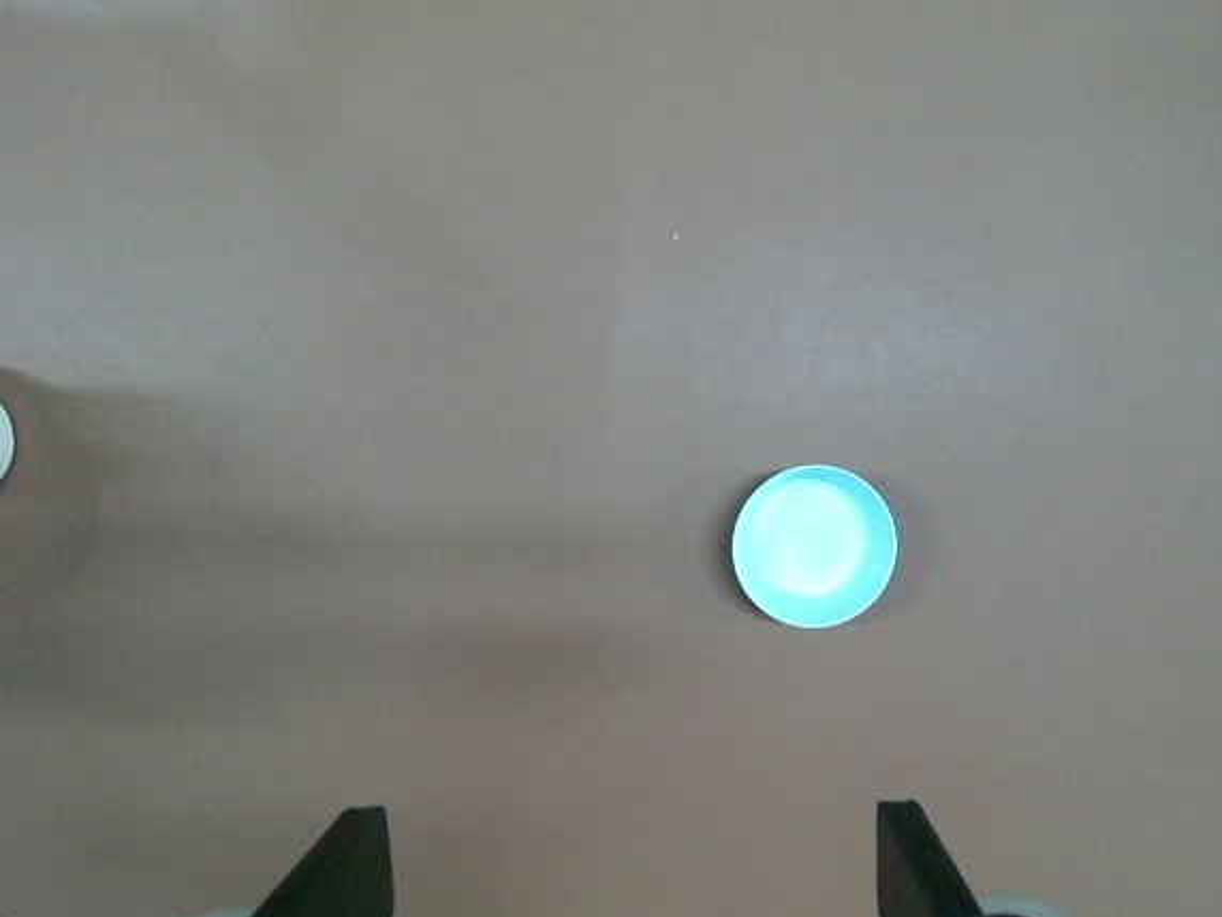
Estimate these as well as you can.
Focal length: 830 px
estimated width of the blue bowl located at (815, 544) (cm) = 12
the blue bowl located at (815, 544) depth from viewpoint (cm) = 64
